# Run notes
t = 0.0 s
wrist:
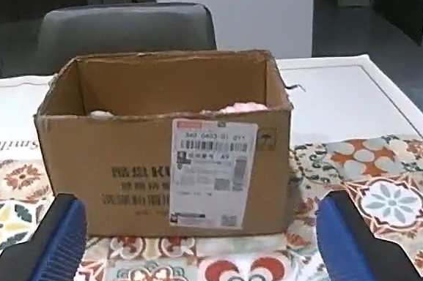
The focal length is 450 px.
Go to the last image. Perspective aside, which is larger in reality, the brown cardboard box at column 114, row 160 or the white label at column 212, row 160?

brown cardboard box

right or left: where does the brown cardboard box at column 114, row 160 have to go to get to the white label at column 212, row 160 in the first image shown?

right

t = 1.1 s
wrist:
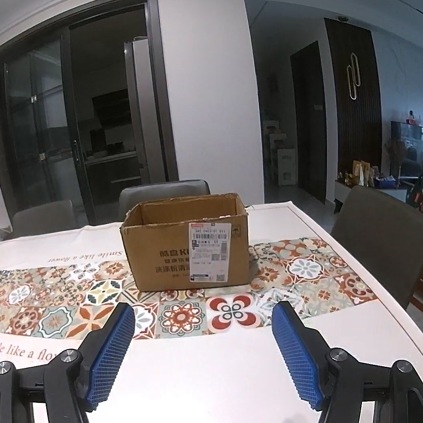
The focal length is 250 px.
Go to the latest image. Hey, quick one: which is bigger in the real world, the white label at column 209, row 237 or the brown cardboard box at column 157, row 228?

brown cardboard box

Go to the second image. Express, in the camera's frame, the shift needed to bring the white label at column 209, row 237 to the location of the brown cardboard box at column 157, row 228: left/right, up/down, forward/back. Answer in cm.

9.0 left, then 1.6 up, then 0.7 back

